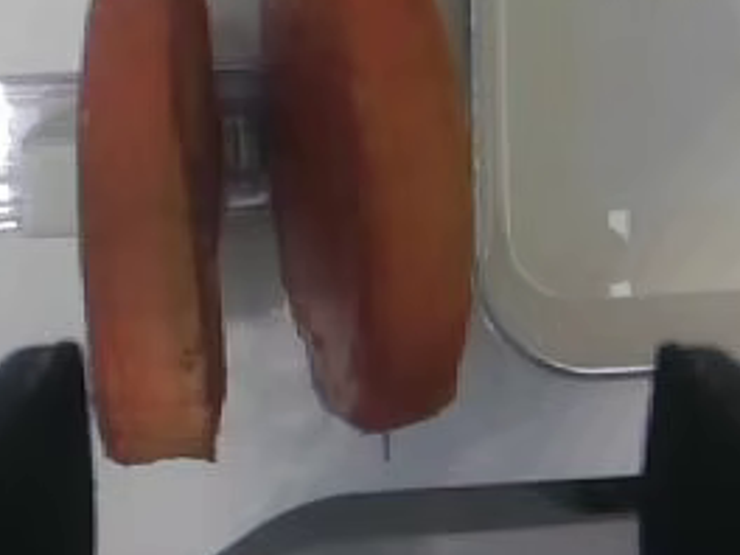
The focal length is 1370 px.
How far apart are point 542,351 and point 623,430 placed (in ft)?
0.14

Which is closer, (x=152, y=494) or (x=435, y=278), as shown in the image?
(x=435, y=278)

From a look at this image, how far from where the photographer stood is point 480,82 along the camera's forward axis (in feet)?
1.00

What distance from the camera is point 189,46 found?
23.8 centimetres

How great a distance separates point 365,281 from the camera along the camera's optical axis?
223mm

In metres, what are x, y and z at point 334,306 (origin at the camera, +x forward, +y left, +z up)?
(0.248, 0.006, -0.005)

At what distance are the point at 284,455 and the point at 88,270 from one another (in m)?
0.13

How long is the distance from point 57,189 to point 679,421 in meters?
0.18

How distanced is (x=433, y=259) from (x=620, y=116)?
0.11 m

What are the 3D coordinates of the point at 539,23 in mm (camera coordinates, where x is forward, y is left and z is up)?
(306, -38, 57)

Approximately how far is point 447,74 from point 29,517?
5.13 inches

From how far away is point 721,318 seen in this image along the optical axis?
32.1 centimetres

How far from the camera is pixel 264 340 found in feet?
1.06

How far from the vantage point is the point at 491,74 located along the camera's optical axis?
30.7 cm

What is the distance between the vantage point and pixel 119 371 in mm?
218

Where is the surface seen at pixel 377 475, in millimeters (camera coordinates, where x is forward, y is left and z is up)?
(336, -2, -46)

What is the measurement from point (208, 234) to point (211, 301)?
0.53 inches

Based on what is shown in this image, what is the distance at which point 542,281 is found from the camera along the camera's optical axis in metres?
0.32

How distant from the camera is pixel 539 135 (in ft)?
1.03
